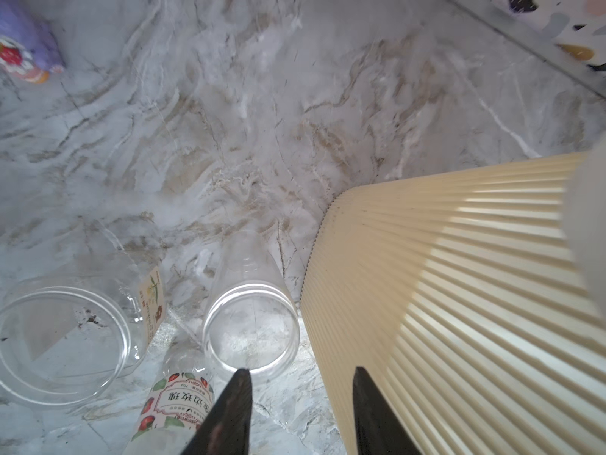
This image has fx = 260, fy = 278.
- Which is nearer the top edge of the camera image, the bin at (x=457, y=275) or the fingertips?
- the bin at (x=457, y=275)
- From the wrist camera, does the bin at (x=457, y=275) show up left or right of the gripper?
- right
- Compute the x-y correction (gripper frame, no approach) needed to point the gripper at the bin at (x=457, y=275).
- 6.8 centimetres right and 2.2 centimetres up
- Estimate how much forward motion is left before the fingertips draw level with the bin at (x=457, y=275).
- approx. 3.2 centimetres
